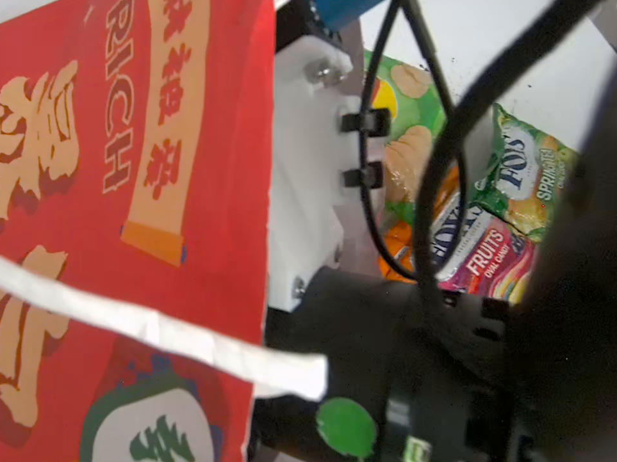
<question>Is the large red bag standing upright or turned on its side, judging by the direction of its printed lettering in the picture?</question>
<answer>The bag appears turned on its side, as its English lettering runs vertically in the picture.</answer>
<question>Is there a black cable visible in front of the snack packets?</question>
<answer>Yes, a black cable passes in front of the snack packets.</answer>
<question>Is it more than 65 mm from the camera to point <145, 64>? Answer in JSON.</question>
<answer>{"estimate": true}</answer>
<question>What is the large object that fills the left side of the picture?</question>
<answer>A red bag with gold characters</answer>
<question>Which is the more faraway one, point <505, 253> or point <45, 116>? Answer in JSON.</question>
<answer>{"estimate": "point <505, 253>"}</answer>
<question>Depth reading at point <154, 130> in mm? Answer in JSON.</question>
<answer>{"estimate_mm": 113}</answer>
<question>Depth-wise, point <236, 446> or the paper bag @ <3, 401>: which comes first? Answer in JSON.</question>
<answer>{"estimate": "point <236, 446>"}</answer>
